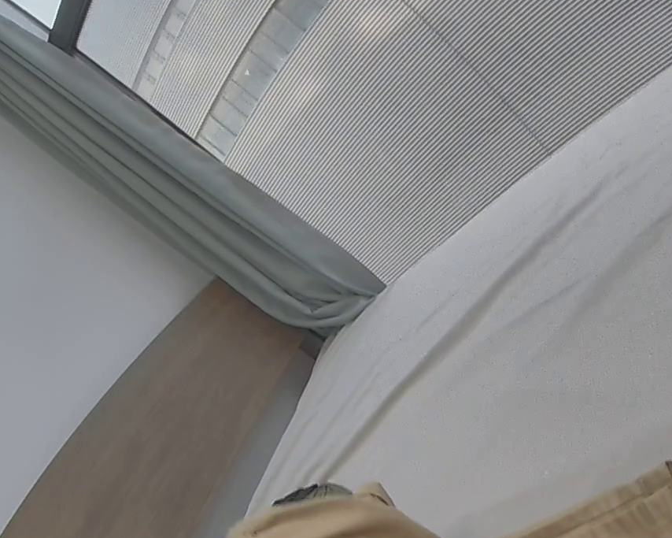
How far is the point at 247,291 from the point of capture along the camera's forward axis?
144.2 cm

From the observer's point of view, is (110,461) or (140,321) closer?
(110,461)

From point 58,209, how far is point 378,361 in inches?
50.47

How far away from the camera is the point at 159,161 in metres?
1.364

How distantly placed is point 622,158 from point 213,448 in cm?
118.2

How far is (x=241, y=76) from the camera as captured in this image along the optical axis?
1.363 meters

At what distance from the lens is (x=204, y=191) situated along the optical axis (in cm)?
137.2

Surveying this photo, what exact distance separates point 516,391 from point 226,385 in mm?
998

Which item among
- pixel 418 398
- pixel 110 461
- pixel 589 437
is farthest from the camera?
pixel 110 461

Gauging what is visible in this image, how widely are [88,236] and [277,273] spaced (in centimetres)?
68.2

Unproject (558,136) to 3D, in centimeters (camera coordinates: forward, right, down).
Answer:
(112.0, 62.7, -42.4)

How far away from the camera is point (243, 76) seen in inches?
53.63

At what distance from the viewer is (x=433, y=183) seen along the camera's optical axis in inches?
51.55

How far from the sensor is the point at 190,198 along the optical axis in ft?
4.577

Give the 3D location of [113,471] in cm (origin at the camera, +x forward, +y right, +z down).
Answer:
(88.9, -57.7, 45.7)

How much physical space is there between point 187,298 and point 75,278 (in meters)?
0.373

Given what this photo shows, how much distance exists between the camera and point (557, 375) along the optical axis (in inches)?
14.82

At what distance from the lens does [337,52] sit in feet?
4.069

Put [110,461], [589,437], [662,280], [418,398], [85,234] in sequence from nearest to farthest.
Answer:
[589,437], [662,280], [418,398], [110,461], [85,234]

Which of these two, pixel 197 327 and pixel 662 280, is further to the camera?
pixel 197 327

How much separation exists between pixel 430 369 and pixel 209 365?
32.26 inches

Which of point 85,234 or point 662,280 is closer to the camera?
point 662,280

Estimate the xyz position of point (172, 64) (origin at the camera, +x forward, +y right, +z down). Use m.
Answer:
(1.415, -0.574, -0.730)
